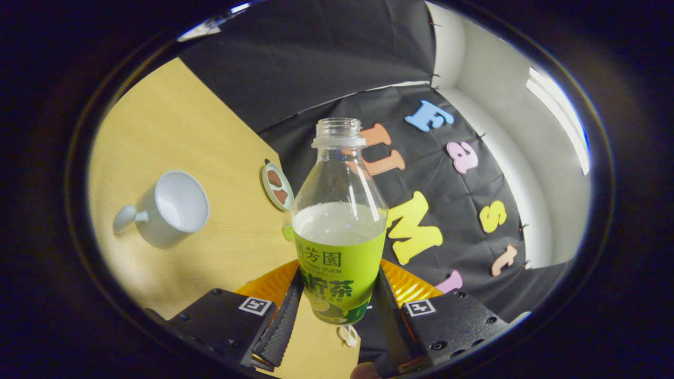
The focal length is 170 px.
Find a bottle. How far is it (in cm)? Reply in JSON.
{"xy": [340, 209], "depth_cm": 9.1}
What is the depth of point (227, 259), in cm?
25.5
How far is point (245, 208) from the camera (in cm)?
41.0
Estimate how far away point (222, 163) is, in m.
0.373
